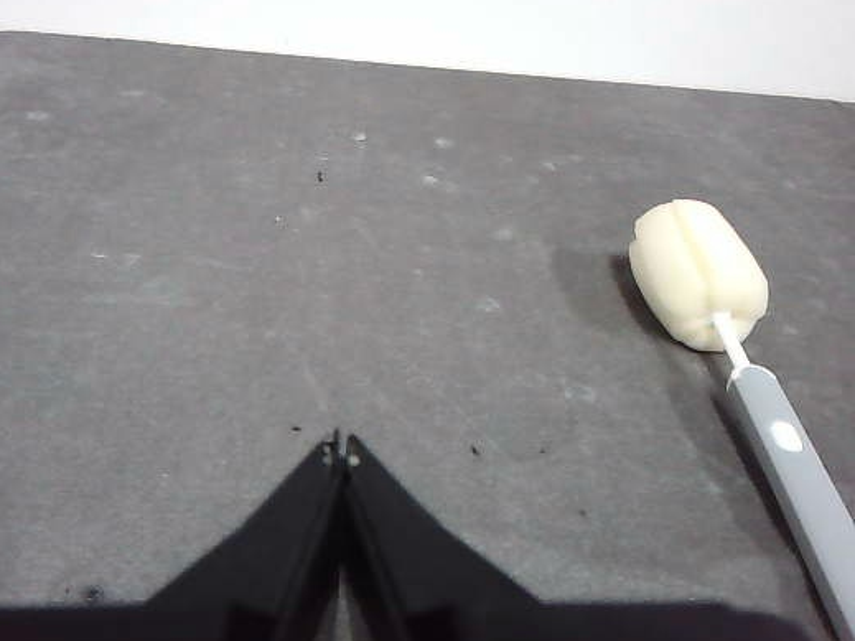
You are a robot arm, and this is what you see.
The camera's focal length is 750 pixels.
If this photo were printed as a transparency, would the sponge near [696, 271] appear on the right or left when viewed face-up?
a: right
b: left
a
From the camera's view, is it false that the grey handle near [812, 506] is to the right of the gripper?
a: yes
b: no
b
